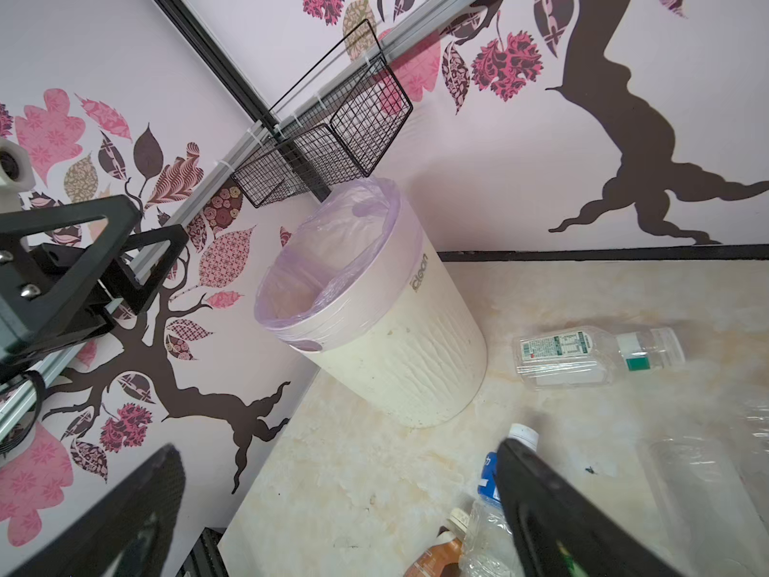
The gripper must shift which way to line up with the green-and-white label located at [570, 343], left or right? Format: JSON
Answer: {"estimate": "right"}
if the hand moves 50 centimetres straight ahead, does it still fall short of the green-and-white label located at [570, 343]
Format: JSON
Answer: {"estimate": false}
